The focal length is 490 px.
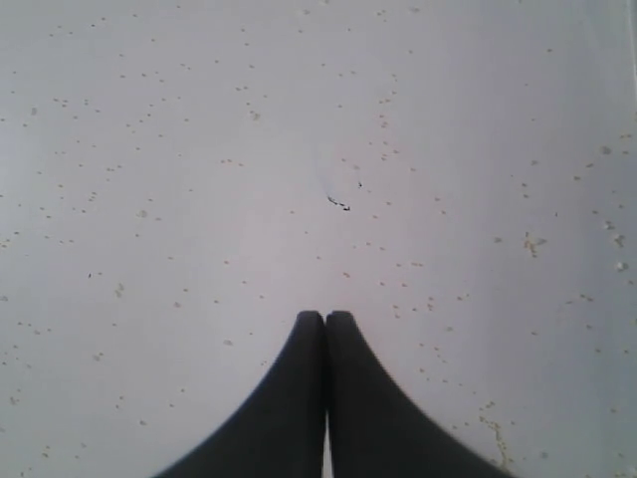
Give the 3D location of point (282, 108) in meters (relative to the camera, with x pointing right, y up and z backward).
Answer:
(-0.021, 0.066, -0.297)

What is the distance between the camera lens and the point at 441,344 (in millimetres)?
265

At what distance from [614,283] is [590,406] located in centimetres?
6.3

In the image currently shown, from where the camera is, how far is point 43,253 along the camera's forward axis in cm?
32.5

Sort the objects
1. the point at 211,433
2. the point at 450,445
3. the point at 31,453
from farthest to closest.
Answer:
1. the point at 31,453
2. the point at 211,433
3. the point at 450,445

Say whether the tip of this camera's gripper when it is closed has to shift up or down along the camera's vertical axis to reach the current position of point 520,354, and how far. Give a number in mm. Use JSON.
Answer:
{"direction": "down", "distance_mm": 39}

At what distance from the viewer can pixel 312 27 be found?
0.974 ft

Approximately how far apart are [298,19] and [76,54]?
6.09 inches

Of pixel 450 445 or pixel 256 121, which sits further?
pixel 256 121

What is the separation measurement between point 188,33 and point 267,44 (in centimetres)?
5.4

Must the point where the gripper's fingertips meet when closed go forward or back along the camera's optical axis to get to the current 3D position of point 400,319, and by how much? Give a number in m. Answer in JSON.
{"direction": "forward", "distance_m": 0.151}

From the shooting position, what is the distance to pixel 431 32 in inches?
11.03

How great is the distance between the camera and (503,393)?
0.256 meters

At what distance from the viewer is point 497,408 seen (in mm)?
256

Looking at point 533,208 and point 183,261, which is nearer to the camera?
point 533,208

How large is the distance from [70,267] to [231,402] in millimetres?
137

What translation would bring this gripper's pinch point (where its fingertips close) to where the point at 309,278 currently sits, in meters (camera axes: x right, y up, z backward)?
(-0.006, -0.004, -0.165)

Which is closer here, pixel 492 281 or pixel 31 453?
pixel 492 281

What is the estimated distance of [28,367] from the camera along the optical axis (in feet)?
1.051

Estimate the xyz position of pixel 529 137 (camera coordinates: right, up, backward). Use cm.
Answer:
(11.3, 4.2, -26.4)

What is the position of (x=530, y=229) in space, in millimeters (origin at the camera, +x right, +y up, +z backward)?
(113, -7, -260)

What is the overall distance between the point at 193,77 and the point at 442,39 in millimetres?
153

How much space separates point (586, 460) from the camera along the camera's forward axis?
9.67 inches

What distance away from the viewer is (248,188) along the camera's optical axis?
297 millimetres

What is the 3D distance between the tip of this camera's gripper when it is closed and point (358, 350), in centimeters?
2.6

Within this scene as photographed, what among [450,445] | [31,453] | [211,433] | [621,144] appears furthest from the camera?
[31,453]

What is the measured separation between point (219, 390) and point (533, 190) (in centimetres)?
21.0
